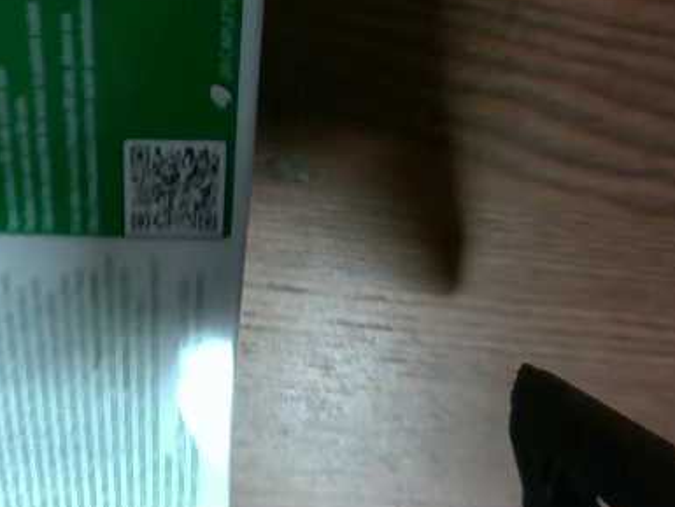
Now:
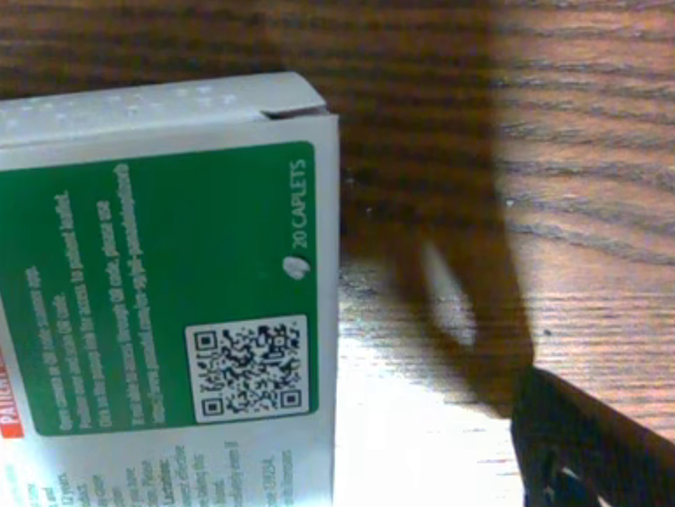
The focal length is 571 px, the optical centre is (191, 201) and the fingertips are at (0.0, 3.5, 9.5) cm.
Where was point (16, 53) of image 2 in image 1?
out of view
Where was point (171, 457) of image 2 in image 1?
[101, 267]
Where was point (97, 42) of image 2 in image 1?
out of view
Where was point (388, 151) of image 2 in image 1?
[348, 54]
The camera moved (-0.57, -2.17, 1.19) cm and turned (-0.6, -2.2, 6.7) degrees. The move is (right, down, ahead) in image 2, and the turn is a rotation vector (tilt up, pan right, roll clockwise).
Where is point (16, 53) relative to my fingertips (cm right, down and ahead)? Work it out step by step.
Same point in image 1: out of view, so can't triangulate
Depth by eye ≈ 7.6 cm
Right of the camera = (x - centre x) × depth / focal length = (16 - 191) × 7.6 / 571 = -2.3 cm
Down from the camera = (y - centre y) × depth / focal length = (53 - 201) × 7.6 / 571 = -2.0 cm
From the fingertips = (right, down, depth) - fingertips = (-2.3, -2.0, 7.6) - (0.0, 3.5, 9.5) = (-2.3, -5.5, -1.9) cm
Is that point where the fingertips would close? no
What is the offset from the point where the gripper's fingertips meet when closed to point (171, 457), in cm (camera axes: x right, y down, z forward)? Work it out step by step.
Same point in image 1: (101, 267)
Lens distortion: small
Without the rotation = (101, 267) rotated by (0.6, 2.2, -6.7) degrees = (131, 269)
Shift in y = 269 - 457 = -188 px
Pixels from centre = 269 - 201 = 68 px
Depth = (focal length × move down - pixels from centre × move ahead) / shift = (571 × (-2.17) - 68 × 1.19) / (-188) = (-1239.07 - 80.92) / (-188) = -1319.99 / (-188) = 7.0 cm
Right of the camera = (x - centre x) × depth / focal length = (171 - 191) × 7.0 / 571 = -0.2 cm
Down from the camera = (y - centre y) × depth / focal length = (457 - 201) × 7.0 / 571 = 3.1 cm
From the fingertips = (right, down, depth) - fingertips = (-0.2, 3.1, 7.0) - (0.0, 3.5, 9.5) = (-0.2, -0.4, -2.5) cm
Is that point where the fingertips would close? maybe
